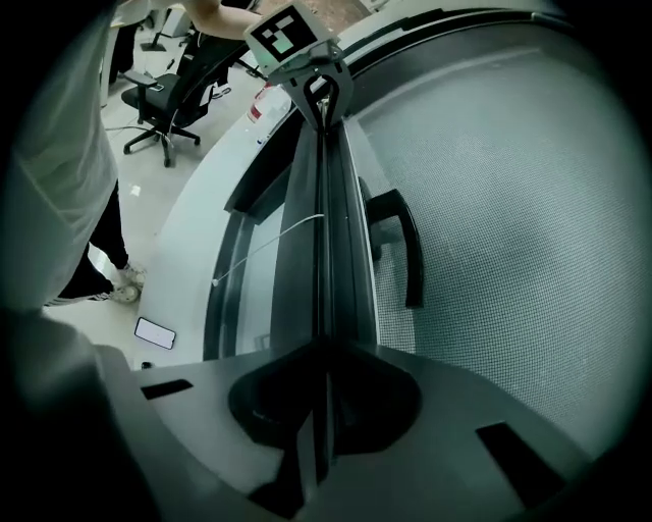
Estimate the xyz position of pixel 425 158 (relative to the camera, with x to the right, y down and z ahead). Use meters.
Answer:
(0.146, -0.156, 0.181)

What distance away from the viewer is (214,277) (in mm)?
625

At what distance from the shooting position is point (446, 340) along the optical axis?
13.6 cm

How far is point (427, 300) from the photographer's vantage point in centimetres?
15.2

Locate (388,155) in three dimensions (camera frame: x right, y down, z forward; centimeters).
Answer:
(10.4, -18.3, 22.1)

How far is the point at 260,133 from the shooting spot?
3.006 ft

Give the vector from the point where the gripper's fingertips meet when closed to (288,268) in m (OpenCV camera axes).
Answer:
(-0.032, -0.047, 0.048)

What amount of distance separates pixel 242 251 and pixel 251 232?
0.102 meters

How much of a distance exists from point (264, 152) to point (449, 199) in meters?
0.579

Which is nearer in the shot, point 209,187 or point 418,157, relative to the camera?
point 418,157

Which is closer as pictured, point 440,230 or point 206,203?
point 440,230

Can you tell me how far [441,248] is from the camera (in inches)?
6.04

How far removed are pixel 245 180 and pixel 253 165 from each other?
0.090 m

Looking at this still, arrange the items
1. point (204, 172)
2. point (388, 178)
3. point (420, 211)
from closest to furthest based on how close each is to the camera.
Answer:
point (420, 211), point (388, 178), point (204, 172)

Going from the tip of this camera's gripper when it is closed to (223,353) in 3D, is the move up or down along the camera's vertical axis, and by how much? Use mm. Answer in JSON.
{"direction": "down", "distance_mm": 358}

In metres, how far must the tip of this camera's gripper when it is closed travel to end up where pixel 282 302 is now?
0.058

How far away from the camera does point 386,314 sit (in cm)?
17.4

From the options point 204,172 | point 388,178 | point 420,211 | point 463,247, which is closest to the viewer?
point 463,247

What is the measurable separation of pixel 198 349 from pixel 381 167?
0.936m

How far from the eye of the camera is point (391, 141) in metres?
0.223

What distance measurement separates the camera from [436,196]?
16.4 centimetres

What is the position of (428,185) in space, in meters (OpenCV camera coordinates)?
(0.136, -0.105, 0.173)

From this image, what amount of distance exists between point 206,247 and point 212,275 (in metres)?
0.151

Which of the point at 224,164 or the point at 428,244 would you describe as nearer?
the point at 428,244

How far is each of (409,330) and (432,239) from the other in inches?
4.32

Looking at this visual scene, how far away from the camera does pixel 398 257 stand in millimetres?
179

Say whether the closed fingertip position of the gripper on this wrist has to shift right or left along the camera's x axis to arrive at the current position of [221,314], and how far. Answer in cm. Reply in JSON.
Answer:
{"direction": "left", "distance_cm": 48.4}
